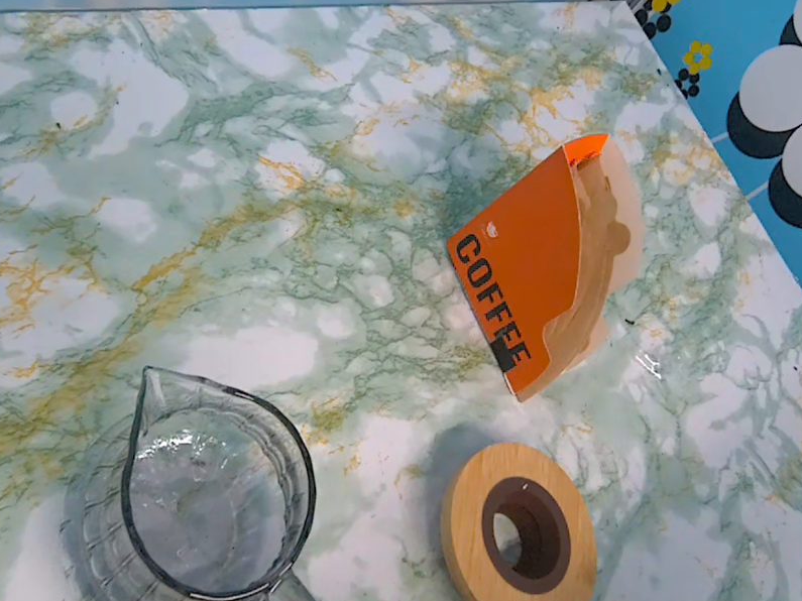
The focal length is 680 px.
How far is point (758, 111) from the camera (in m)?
0.704
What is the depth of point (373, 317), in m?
0.441
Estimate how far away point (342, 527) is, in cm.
37.6
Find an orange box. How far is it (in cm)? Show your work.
Pixel: (549, 251)
Edge pixels: (502, 195), (603, 318)
Span in the image = √((603 − 502)² + (318 − 195)²) = 159 px
True span ≈ 9.5 cm
Depth = focal length × true span ÷ span in the image = 680 × 9.5 ÷ 159 = 40.6 cm
